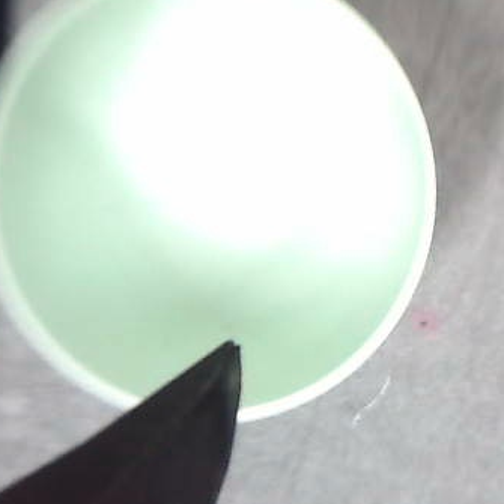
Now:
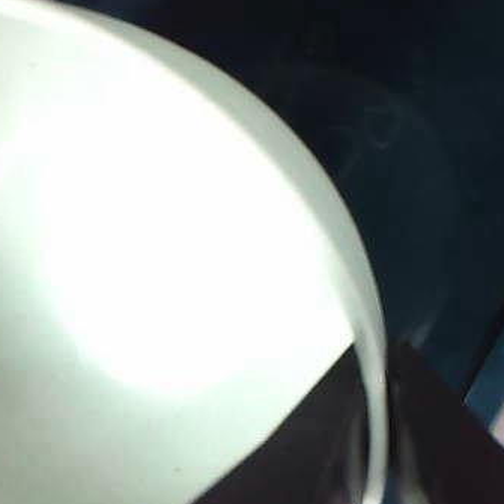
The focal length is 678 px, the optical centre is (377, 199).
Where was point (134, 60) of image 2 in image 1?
out of view
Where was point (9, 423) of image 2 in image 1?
out of view
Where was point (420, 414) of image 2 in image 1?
on the gripper
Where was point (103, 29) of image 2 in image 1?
out of view
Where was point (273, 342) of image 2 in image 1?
out of view
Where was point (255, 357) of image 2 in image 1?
out of view
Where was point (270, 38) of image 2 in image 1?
out of view
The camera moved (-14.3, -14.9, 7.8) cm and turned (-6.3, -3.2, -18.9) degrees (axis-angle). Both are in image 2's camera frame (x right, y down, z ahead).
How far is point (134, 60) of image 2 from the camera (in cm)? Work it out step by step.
Match in image 1: out of view, so can't triangulate
Estimated depth ≈ 9.6 cm
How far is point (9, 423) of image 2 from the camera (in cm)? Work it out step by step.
Match in image 1: out of view, so can't triangulate
Estimated depth ≈ 15.8 cm
